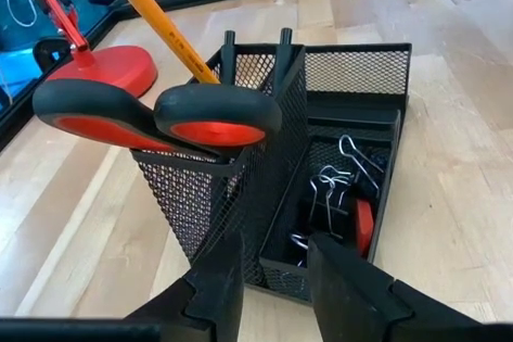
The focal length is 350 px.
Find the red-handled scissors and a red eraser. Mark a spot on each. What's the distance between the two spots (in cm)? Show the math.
Red-handled scissors: at (157, 113), depth ~ 9.7 cm
Red eraser: at (363, 226), depth ~ 19.7 cm
Difference across the image ~ 10.1 cm
Depth difference = 19.7 - 9.7 = 10.0 cm
Distance = sqrt(difference across the image**2 + depth difference**2) = sqrt(10.1**2 + 10.0**2) = 14.2 cm
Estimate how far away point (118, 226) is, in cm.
26.4
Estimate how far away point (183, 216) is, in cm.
17.7
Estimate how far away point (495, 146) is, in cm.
24.3
